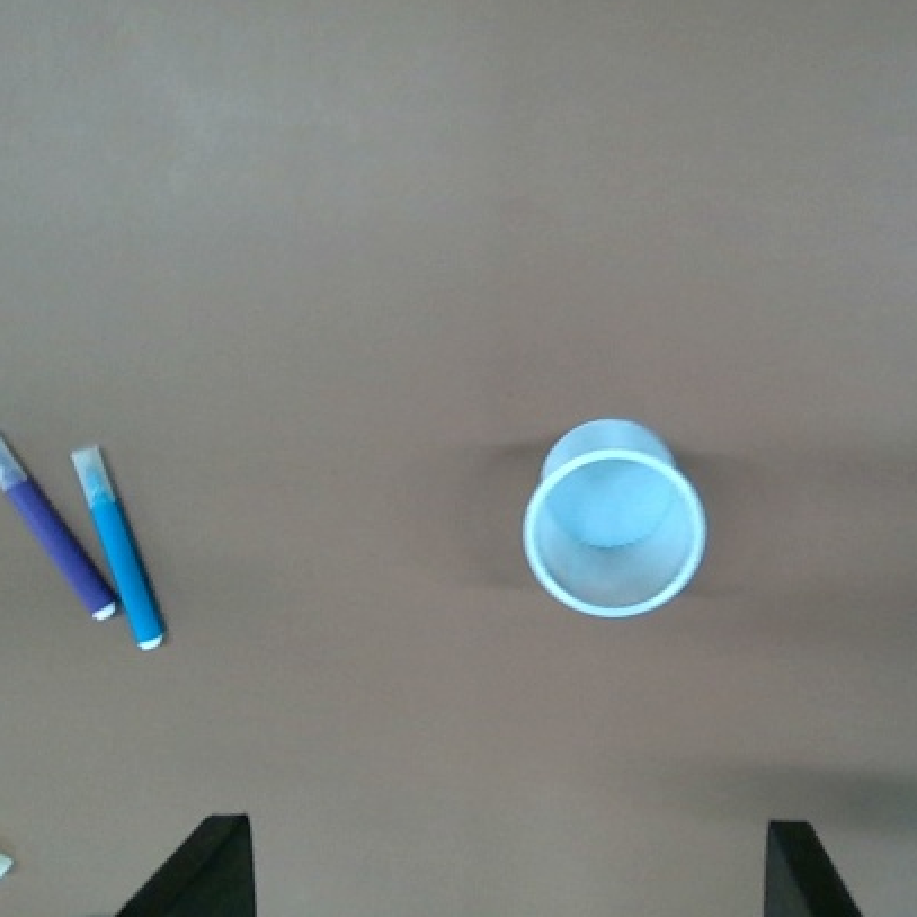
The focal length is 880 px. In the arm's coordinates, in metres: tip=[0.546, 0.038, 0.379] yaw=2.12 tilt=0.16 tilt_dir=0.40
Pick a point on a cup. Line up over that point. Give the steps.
Cup: pixel (613, 526)
Spot straight below the gripper: (567, 454)
Error right in the image ≈ 0.028 m
Error up in the image ≈ -0.046 m
Image right, in the arm's axes = (cos(yaw), sin(yaw)) = (cos(2.12), sin(2.12)) = (-0.522, 0.853)
Image up, in the arm's axes = (-sin(yaw), cos(yaw)) = (-0.853, -0.522)
Move = error right * image right + error up * image up = 0.028 * (-0.522, 0.853) + (-0.046) * (-0.853, -0.522) = (0.025, 0.048) m
New position = tip + move = (0.546, 0.038) + (0.025, 0.048) = (0.571, 0.086) m
Length of the move = sqrt(0.025^2 + 0.048^2) = 0.054 m
Lined up before the move (within 0.02 m)? 0.054 >= 0.02, so no
